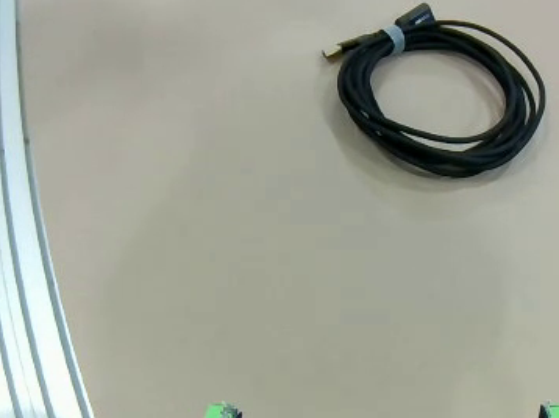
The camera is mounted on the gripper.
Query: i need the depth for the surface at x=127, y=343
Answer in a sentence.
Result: That's 30.1 cm.
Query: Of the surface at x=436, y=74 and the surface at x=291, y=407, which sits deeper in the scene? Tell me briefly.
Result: Looks like the surface at x=436, y=74.
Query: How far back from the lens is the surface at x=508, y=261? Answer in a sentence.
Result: That's 32.3 cm.
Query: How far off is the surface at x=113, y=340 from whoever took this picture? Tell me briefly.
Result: Approximately 30.1 cm.
